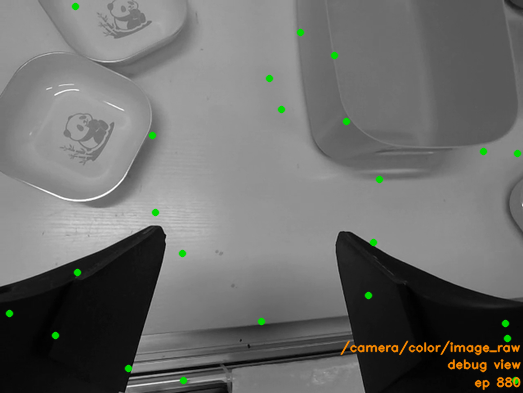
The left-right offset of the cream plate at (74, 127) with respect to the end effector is 20.7 centimeters to the left.
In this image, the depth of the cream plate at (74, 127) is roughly 35.9 centimeters.
